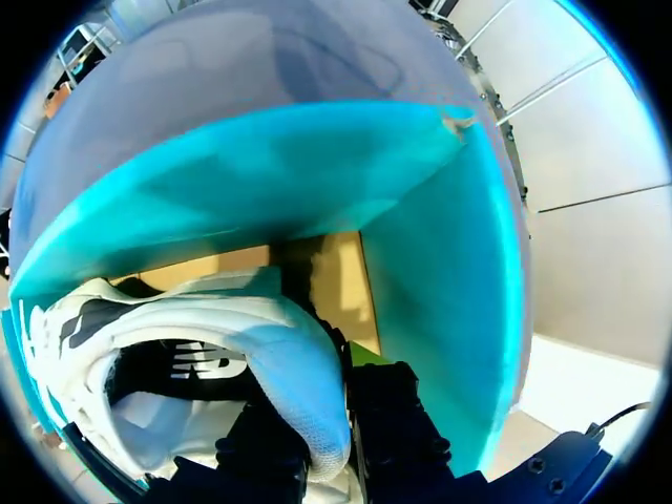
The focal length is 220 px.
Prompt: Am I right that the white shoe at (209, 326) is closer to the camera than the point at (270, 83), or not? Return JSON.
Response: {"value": true}

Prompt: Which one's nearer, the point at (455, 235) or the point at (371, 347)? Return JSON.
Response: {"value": "point at (455, 235)"}

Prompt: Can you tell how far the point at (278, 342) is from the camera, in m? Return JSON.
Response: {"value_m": 0.071}

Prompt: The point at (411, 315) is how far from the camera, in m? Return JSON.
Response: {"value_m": 0.109}

